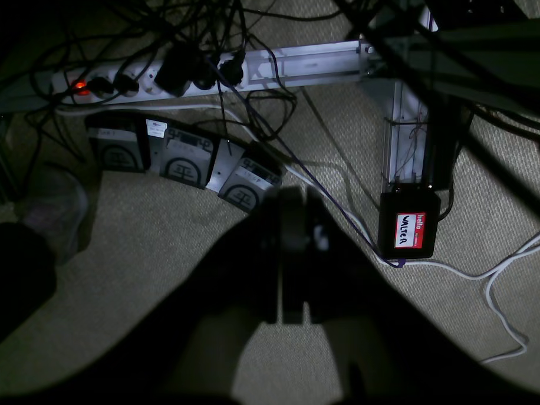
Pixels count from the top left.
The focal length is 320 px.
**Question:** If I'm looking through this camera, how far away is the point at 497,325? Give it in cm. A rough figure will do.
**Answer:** 83 cm.

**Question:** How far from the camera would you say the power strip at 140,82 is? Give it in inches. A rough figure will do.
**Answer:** 20 in.

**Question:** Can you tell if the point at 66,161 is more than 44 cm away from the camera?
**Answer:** Yes.

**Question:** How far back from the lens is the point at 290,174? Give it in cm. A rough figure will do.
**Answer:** 66 cm.

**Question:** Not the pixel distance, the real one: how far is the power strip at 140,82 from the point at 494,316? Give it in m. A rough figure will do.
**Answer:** 1.00 m.

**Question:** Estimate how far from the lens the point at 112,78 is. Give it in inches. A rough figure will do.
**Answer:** 20 in.

